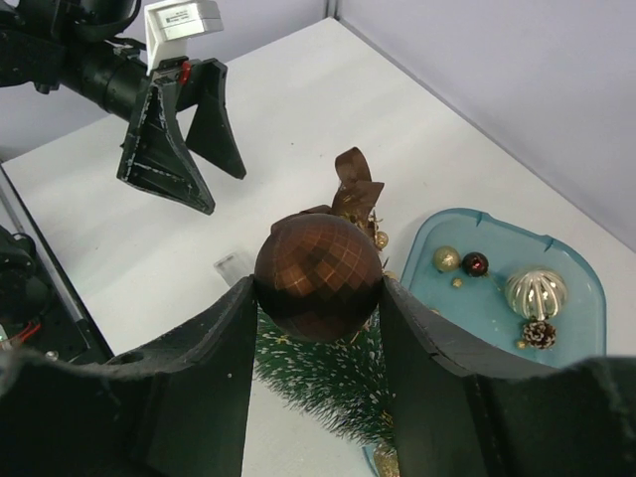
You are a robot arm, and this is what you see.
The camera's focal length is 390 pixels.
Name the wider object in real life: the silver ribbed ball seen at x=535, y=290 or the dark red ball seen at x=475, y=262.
the silver ribbed ball
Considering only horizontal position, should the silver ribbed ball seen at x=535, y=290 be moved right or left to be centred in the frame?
left
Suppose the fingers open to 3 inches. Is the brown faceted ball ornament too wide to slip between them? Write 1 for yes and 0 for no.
0
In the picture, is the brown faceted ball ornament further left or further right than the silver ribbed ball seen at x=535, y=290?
left
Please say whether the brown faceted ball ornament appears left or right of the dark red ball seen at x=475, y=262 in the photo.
left
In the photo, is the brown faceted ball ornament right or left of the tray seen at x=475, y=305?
left
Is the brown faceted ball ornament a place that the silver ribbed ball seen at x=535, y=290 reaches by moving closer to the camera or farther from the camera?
closer
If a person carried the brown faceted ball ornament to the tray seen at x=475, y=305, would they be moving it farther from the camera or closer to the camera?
farther
